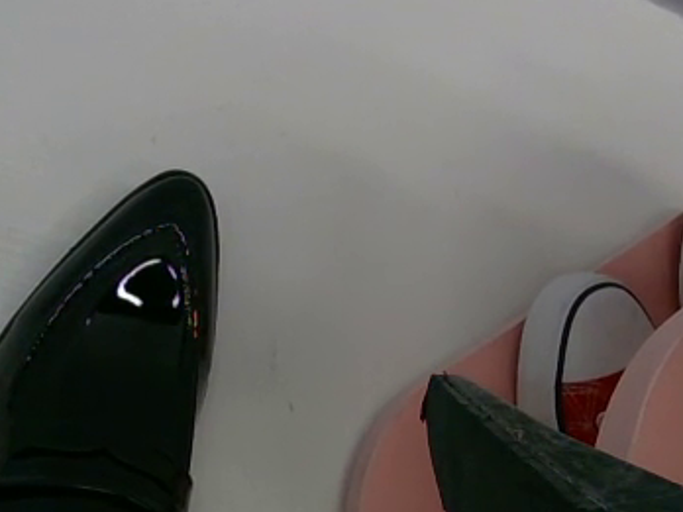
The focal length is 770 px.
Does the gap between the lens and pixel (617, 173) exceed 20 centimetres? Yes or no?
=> Yes
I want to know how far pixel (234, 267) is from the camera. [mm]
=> Around 392 millimetres
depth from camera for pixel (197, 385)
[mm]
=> Around 324 millimetres
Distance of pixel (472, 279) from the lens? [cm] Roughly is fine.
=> Around 45 centimetres
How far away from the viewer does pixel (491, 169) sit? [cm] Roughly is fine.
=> Around 48 centimetres
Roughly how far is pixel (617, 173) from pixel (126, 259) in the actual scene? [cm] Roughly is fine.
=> Around 34 centimetres
